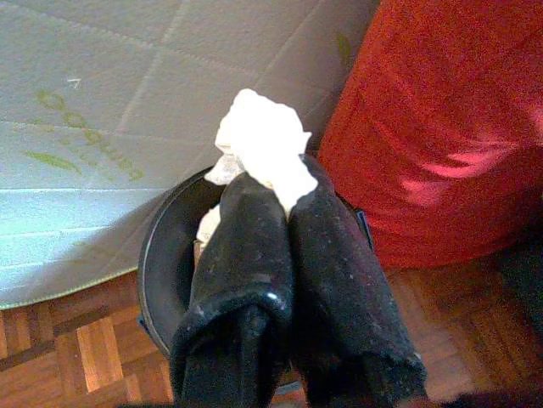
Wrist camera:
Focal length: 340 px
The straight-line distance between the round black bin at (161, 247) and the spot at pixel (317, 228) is 18.3in.
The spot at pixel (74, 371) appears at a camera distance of 28.0in.
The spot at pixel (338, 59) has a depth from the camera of 14.4in.
